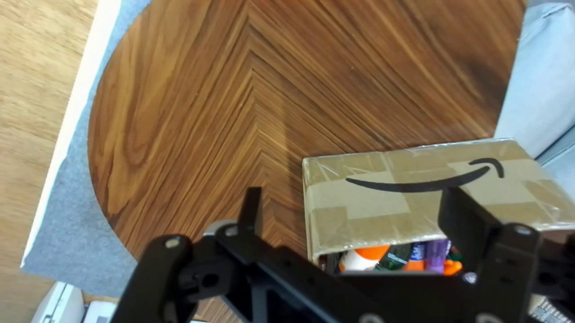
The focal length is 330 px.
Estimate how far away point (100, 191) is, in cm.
31.5
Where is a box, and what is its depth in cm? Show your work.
Pixel: (372, 197)
Endpoints: (304, 209), (553, 180)
Size in the image = sqrt((553 - 304)^2 + (209 - 180)^2) = 251 px
Actual size: about 19.5 cm
Distance from the camera = focal length * actual size / size in the image = 330 * 19.5 / 251 = 25.6 cm
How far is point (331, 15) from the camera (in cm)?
22.5
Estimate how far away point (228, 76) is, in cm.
24.9
